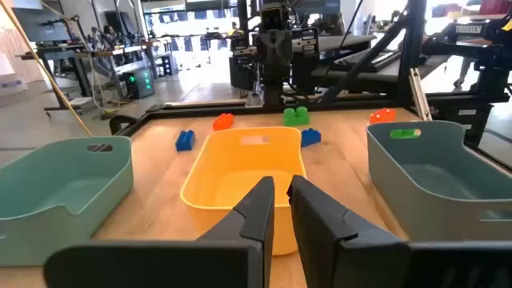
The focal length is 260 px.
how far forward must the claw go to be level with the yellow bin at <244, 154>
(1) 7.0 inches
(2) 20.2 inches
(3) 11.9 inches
(3) 11.9 inches
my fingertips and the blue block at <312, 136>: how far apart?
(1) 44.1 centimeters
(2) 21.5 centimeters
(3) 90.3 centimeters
(1) 44.1 centimeters
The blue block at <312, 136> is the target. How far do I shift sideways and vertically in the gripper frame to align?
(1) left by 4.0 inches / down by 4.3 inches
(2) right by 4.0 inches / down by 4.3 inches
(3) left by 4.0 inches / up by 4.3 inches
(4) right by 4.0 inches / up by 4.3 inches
(2) right by 4.0 inches / down by 4.3 inches
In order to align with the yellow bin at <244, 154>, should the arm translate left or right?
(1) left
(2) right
(1) left
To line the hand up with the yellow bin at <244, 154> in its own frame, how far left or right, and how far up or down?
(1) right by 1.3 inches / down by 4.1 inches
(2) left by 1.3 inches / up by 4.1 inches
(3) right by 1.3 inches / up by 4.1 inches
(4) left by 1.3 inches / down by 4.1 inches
(4) left by 1.3 inches / down by 4.1 inches
